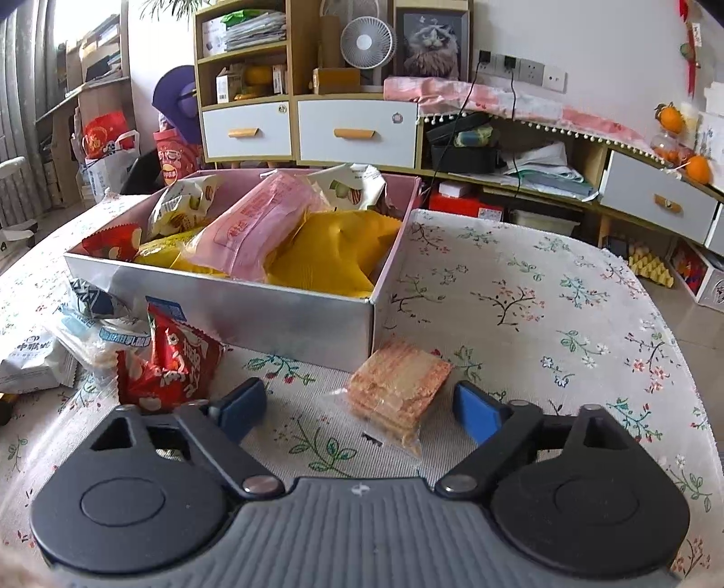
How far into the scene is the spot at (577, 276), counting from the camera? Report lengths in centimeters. 24.3 cm.
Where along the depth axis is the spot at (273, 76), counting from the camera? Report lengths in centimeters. 94.2 cm.
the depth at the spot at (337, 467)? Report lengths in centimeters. 12.6 cm.
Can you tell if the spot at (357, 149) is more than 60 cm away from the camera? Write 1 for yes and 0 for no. 1
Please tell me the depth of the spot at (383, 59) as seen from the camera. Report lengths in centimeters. 81.0 cm.
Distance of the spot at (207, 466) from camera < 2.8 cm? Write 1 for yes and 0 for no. 0
